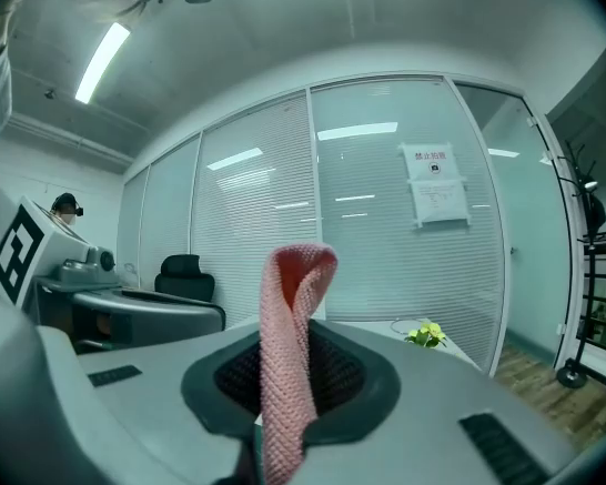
camera to point (355,307) longer than camera to point (244,210)? (Y/N)
Answer: N.
Please report the distance between the lens and point (216,189). Tell me briefly.
Answer: 1.137 m from the camera.
Give an estimate of the distance between point (355,307) and point (216,189). Tell me briefly.
Answer: I get 1.224 m.
How far would I have to move to get from point (316,246) to point (244,210) in a straight line? Tell me briefly.
Answer: Somewhere around 1.056 m.
Tell me the distance from the viewpoint to point (262,261). Tell me briefly.
Answer: That's 1.004 m.
How far away from the viewer does point (214,149) sit? Tell me briefly.
Answer: Around 1.173 m.
Give me the depth of point (245,253). Tell me briefly.
Answer: The depth is 1.039 m.
Give the depth of point (316,246) relative to the camera. Tell me briefly.
Answer: Roughly 0.100 m.
